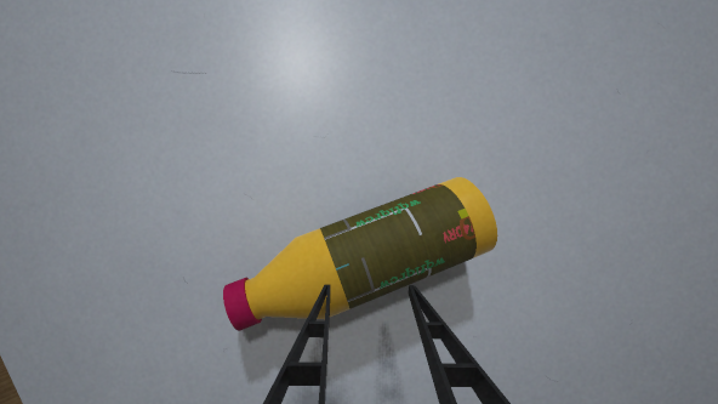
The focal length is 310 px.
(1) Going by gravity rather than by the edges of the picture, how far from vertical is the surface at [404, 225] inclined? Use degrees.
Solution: 61°
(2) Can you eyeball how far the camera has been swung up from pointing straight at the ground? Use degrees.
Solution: 10°
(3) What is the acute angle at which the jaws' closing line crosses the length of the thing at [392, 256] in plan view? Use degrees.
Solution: 21°
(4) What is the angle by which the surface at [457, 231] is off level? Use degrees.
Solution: 2°
